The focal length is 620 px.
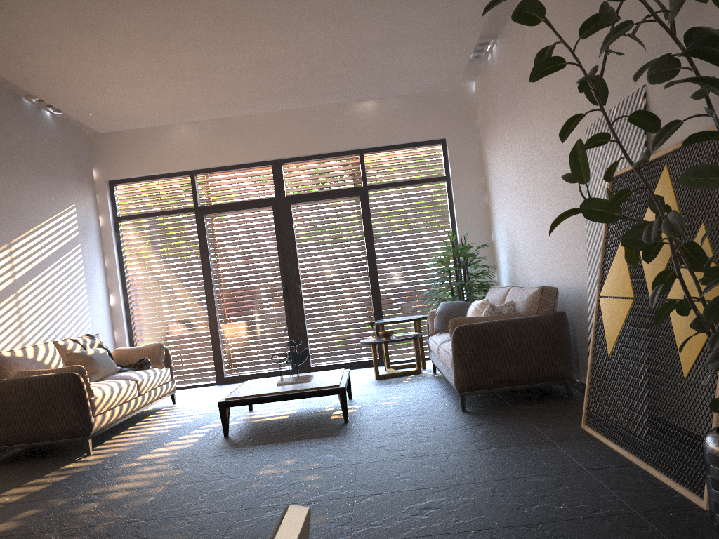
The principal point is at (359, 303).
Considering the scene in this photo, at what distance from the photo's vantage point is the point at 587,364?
5055 mm

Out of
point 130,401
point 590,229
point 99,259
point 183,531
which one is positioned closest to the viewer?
point 183,531

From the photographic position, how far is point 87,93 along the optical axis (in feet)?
21.2

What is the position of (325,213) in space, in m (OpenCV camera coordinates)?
(-0.46, -1.22, 8.39)

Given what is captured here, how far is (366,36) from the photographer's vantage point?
19.3 ft

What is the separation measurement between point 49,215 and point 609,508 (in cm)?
651

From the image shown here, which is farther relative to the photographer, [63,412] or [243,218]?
[243,218]

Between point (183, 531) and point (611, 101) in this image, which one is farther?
point (611, 101)

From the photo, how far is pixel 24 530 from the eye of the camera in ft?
10.9

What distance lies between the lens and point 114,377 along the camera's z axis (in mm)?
6182

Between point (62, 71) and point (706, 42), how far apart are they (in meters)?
5.67

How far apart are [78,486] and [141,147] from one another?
538cm

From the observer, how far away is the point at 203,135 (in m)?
8.22

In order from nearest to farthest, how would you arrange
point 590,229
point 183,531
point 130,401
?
point 183,531 < point 590,229 < point 130,401

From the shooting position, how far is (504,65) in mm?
6516

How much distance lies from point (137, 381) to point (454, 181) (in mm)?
4656

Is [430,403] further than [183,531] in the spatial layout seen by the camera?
Yes

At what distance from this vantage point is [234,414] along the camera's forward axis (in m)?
6.04

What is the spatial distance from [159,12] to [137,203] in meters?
3.92

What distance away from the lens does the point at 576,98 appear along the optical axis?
15.1 feet

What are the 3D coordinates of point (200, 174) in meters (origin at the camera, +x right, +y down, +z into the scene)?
(-2.14, -1.74, 8.37)

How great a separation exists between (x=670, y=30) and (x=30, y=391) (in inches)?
193

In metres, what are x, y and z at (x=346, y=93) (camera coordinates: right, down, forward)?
(-0.16, -2.53, 7.50)
